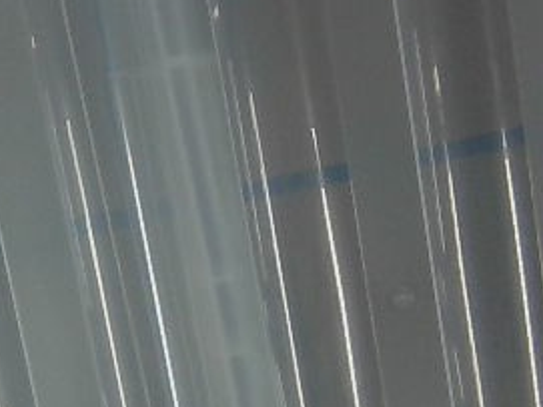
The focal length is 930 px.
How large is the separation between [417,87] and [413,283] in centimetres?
10.7

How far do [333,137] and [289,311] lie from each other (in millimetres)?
98

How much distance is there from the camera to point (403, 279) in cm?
52.8

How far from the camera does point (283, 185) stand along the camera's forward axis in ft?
1.670

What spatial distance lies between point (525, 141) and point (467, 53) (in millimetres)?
58

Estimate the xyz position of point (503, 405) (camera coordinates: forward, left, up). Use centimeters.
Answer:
(54.8, -12.9, -11.4)

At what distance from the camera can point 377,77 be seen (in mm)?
512

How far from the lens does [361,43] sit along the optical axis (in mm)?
508

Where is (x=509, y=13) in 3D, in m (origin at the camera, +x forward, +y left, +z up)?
(0.522, -0.125, 0.101)

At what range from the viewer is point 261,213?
50.8 centimetres

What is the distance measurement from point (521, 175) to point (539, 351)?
100mm

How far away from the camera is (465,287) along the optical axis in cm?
53.6

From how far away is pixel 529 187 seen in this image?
536 millimetres

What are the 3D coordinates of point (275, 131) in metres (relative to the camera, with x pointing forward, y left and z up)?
(0.505, -0.002, 0.039)

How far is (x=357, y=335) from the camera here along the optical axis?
527mm

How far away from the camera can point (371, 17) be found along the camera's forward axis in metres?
0.508
